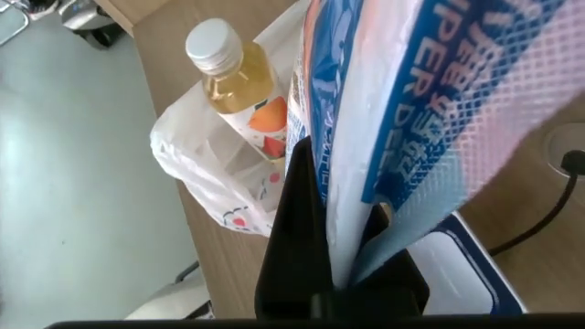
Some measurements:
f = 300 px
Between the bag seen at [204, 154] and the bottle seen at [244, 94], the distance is 77 millimeters.
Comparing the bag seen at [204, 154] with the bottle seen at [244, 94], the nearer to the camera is the bottle.
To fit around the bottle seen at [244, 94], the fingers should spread 61 millimeters.
